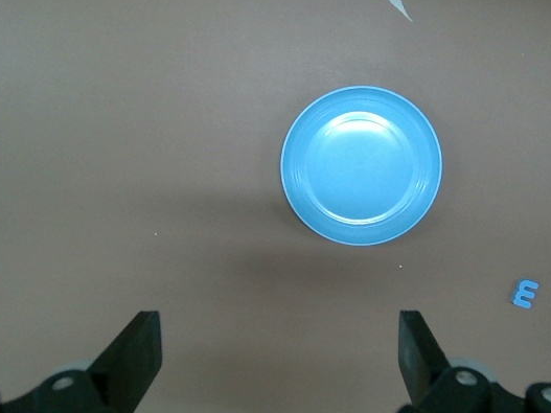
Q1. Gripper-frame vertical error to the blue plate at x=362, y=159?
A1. Move the gripper 1.6 inches up.

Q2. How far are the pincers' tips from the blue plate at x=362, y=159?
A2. Something like 14.5 inches.

